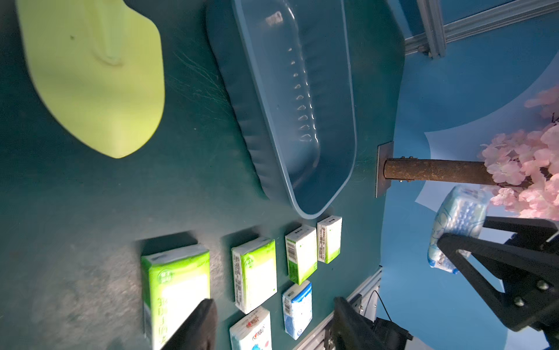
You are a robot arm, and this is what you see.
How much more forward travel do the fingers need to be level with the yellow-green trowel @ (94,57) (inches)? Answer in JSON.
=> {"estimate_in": 3.5}
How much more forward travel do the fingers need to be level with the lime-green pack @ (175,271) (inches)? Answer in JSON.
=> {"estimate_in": 2.2}
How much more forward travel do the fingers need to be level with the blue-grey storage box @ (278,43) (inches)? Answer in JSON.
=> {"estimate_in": 8.9}
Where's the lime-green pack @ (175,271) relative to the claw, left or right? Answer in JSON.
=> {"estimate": "left"}
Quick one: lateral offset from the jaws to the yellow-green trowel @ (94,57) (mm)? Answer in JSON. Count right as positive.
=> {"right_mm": -119}
